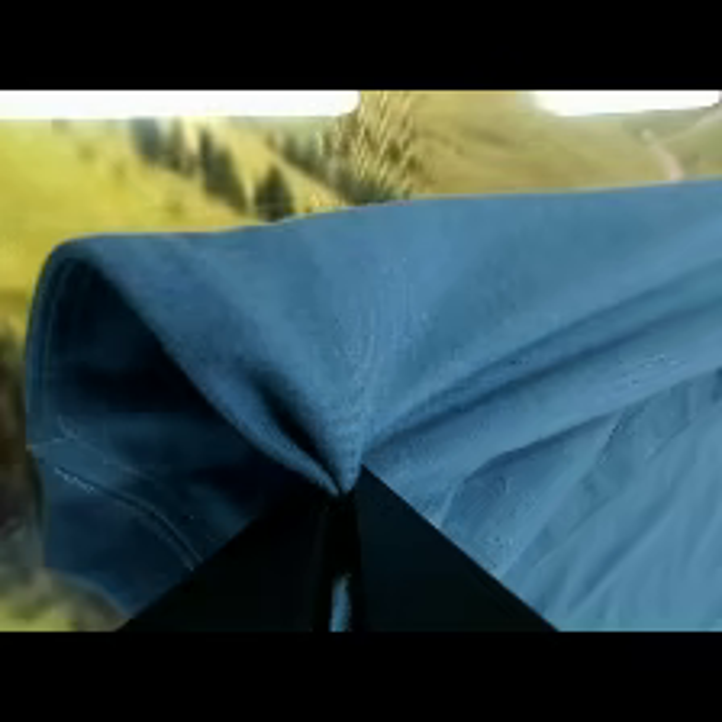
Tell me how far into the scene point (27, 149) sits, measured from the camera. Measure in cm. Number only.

15.8

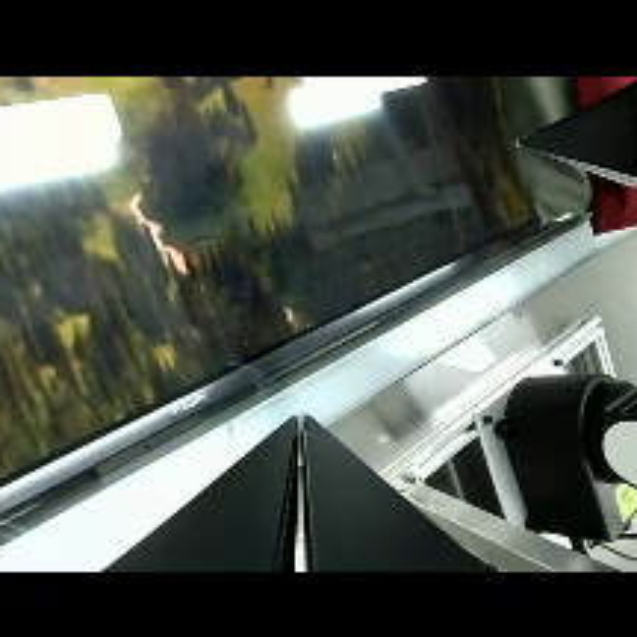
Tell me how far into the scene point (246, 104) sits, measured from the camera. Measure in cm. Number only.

48.2

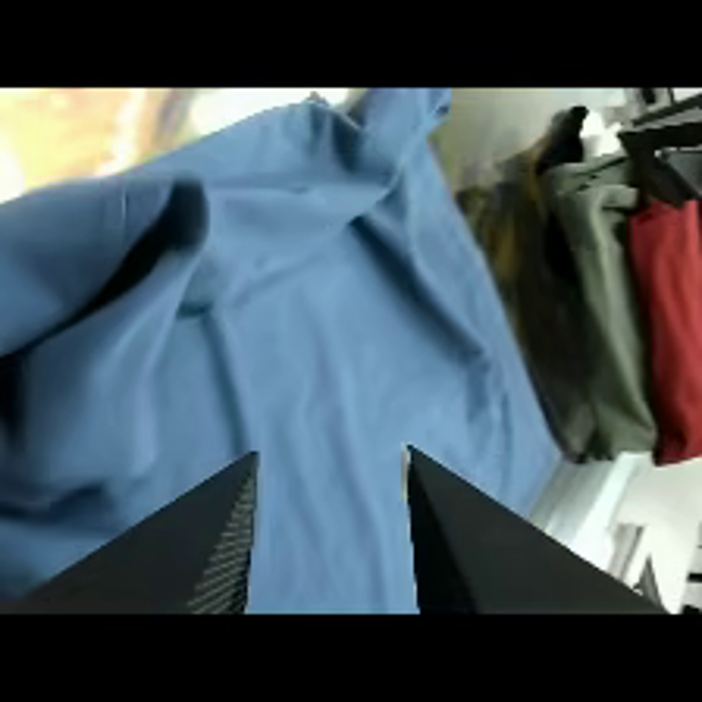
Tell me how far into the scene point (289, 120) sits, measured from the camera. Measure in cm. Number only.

43.9

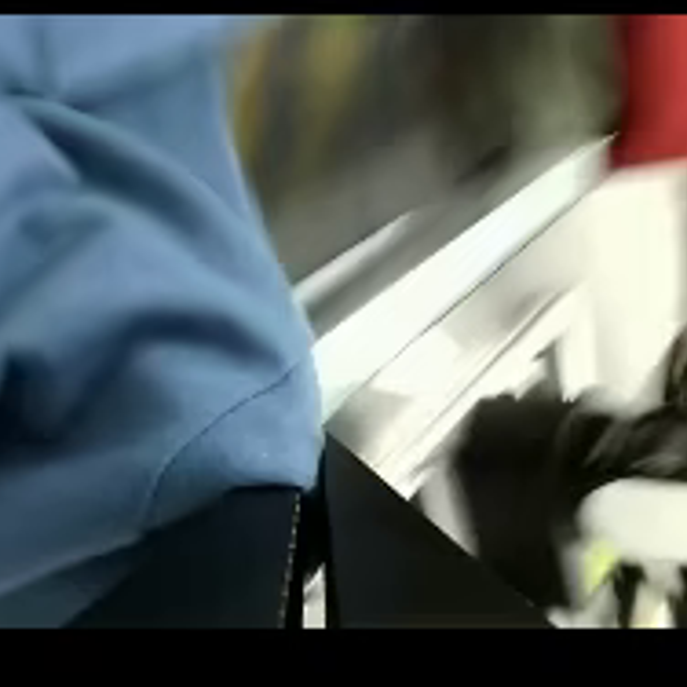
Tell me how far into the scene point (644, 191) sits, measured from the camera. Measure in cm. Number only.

88.2

